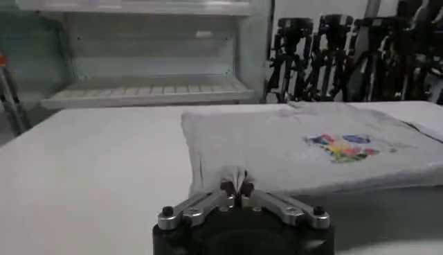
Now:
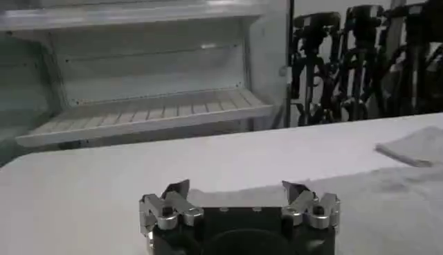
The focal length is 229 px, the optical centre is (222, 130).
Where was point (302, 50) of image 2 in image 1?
[282, 47]
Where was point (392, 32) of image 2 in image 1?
[361, 39]
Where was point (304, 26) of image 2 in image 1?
[285, 27]
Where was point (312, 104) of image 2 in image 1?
[287, 93]
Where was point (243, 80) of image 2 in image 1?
[232, 69]
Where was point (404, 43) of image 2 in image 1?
[367, 49]
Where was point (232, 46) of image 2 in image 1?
[224, 39]
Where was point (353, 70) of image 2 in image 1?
[324, 67]
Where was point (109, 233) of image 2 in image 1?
[142, 147]
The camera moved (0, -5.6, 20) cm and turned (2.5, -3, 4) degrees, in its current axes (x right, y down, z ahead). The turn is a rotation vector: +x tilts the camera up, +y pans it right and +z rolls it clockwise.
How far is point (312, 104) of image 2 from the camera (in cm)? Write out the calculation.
Same point in image 1: (287, 93)
Lens distortion: small
With the camera's turn undone = (287, 93) rotated by (-2.5, 3, -4) degrees = (297, 98)
Parallax in x = 297 - 312 = -15 px
Pixels from centre = 297 - 222 = 75 px
Depth = (focal length * move right - pixels from centre * move ahead) / parallax = (229 * 0 - 75 * 20) / (-15) = (0 - 1500) / (-15) = -1500 / (-15) = 100.0 cm
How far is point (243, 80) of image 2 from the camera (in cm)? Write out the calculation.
Same point in image 1: (232, 69)
Lens distortion: small
With the camera's turn undone = (232, 69) rotated by (-2.5, 3, -4) degrees = (240, 78)
Parallax in x = 240 - 243 = -3 px, too small to triangulate
Depth by eye ≈ 121.4 cm
